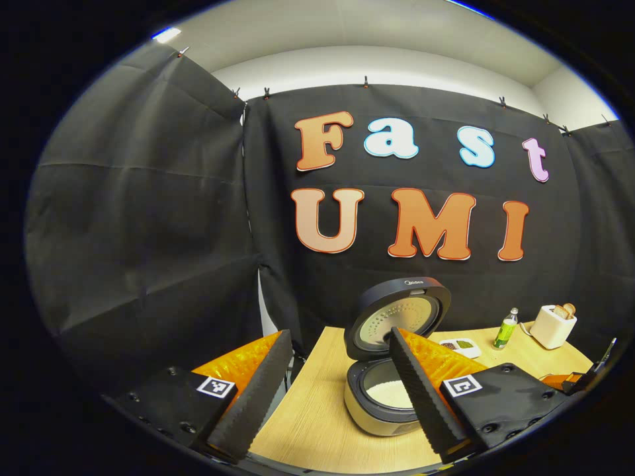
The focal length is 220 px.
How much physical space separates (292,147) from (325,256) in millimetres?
614

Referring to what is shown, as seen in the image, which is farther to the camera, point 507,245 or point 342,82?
point 342,82

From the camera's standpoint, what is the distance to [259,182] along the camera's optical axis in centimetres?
99.0

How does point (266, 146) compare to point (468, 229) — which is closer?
point (468, 229)

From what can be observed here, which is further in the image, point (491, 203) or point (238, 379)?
point (491, 203)

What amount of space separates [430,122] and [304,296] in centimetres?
116.0

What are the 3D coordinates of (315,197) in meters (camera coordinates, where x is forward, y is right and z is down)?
(0.931, -0.009, -0.207)

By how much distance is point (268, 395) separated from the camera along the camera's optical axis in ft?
0.279

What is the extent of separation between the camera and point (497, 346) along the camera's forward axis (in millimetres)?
494

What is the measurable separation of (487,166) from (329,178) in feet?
2.439

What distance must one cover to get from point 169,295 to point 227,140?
2.643 feet

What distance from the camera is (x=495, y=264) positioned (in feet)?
2.284

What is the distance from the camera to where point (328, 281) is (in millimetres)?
976

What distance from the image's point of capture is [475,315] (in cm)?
73.7

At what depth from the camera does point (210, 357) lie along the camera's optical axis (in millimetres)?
630

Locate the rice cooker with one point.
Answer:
[380,396]

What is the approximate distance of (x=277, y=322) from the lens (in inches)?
43.37

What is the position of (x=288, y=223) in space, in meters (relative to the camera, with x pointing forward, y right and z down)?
(1.020, -0.141, -0.078)
